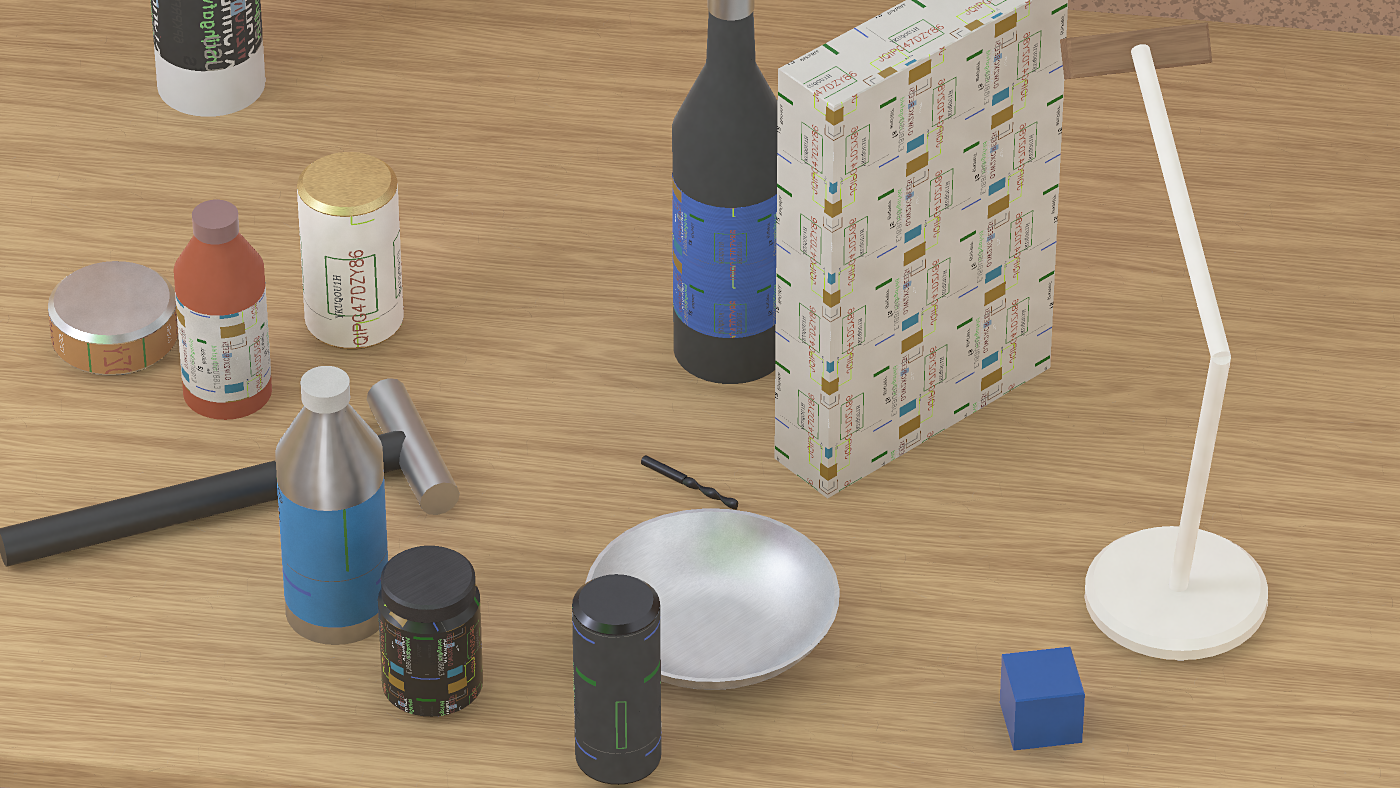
[request] How far does the bottle at (726, 208) lie from the point of view of this shot?
[reply] 3.81 m from the camera.
[request] How far does point (303, 524) lie from the point of view of this shot?
[reply] 3.65 m from the camera.
[request] How far does the jar at (430, 631) lie from the point of view of this shot?
[reply] 3.61 m from the camera.
